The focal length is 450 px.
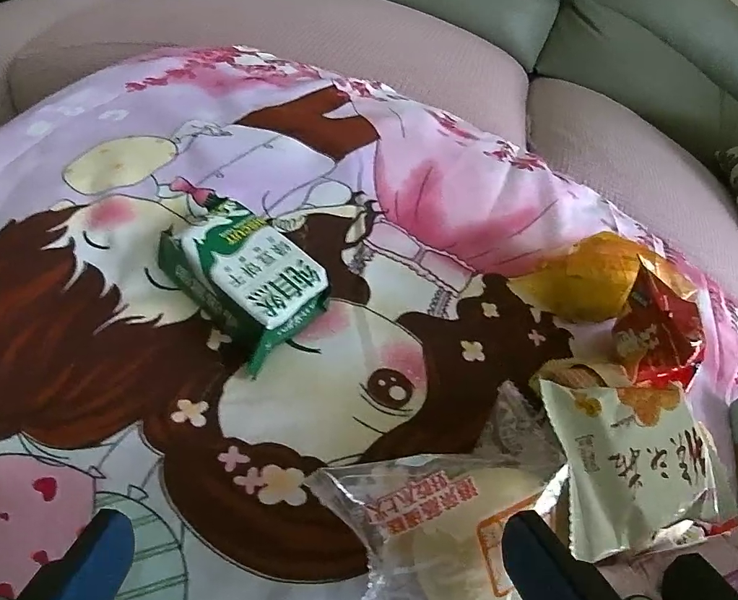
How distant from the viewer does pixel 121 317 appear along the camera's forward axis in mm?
164

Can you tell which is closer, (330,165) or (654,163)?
(330,165)

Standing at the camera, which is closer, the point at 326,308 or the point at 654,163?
the point at 326,308

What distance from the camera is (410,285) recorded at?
0.22 meters

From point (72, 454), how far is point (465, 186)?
0.27 m

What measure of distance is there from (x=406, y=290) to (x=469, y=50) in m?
0.62

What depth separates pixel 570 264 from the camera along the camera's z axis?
217mm

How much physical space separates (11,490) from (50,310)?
0.08 m

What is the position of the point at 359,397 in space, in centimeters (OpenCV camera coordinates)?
(-0.3, 3.9, 17.3)

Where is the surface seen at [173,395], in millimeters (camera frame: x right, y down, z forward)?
(-73, 34, 151)

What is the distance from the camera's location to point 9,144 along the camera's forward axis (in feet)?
0.72

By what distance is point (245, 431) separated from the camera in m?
0.15

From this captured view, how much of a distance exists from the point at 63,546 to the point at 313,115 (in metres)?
0.29

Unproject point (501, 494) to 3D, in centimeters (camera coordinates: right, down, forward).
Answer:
(3.9, 5.3, 11.4)

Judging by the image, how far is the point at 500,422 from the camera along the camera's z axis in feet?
0.49

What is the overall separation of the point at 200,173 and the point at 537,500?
219 mm

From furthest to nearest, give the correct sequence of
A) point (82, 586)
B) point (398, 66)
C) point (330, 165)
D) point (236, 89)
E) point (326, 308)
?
point (398, 66) → point (236, 89) → point (330, 165) → point (326, 308) → point (82, 586)

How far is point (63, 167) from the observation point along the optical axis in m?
0.21

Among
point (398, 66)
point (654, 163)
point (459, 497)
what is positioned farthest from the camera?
point (654, 163)

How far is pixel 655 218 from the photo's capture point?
40.9 centimetres

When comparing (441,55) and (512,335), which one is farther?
(441,55)

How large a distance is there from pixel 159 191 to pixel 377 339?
0.14 metres

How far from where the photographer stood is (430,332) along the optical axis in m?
0.20
